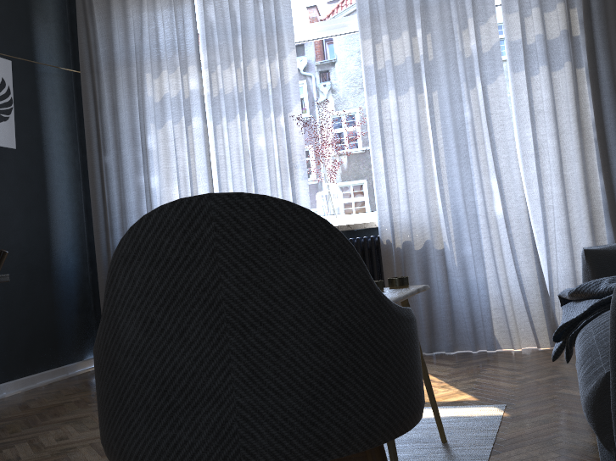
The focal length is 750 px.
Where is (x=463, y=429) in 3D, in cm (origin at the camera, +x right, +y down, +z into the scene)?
(56, 72, 271)

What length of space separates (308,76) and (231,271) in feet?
13.7

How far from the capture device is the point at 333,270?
1.26 meters

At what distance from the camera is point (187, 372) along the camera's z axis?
1.24 m

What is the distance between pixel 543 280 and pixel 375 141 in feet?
4.31

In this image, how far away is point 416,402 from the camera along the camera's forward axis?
55.6 inches

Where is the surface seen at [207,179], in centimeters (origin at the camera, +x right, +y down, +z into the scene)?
(-67, -35, 507)

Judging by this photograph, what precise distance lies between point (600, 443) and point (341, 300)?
0.79 metres

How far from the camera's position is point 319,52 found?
519cm

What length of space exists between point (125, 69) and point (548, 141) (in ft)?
9.46

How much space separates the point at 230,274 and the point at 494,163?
3.43 m

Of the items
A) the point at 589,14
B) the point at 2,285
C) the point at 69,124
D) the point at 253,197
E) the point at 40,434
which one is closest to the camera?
the point at 253,197

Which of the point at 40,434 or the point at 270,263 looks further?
the point at 40,434

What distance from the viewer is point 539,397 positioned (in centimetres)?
310

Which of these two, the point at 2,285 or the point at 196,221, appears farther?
the point at 2,285

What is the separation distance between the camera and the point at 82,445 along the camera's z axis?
10.3 ft

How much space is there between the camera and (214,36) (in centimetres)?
503

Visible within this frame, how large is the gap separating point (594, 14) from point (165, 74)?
2.80 meters

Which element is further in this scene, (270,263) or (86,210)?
(86,210)

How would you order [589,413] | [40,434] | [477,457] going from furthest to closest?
[40,434], [477,457], [589,413]

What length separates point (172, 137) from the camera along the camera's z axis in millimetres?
5180

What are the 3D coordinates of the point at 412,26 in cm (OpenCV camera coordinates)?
(64, -125, 454)

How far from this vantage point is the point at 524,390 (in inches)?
128
